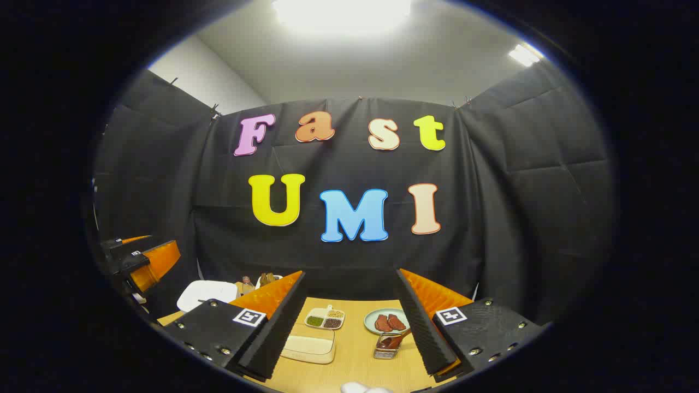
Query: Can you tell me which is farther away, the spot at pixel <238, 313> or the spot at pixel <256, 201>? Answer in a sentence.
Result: The spot at pixel <256, 201> is the more distant one.
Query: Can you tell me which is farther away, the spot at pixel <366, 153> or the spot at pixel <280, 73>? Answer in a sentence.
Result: The spot at pixel <280, 73> is the more distant one.
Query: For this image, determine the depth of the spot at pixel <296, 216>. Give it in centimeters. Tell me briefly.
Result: About 90.4 cm.
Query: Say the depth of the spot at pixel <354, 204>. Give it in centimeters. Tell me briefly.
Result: About 92.4 cm.
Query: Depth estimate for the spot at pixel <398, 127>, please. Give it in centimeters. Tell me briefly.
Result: Close to 101.4 cm.
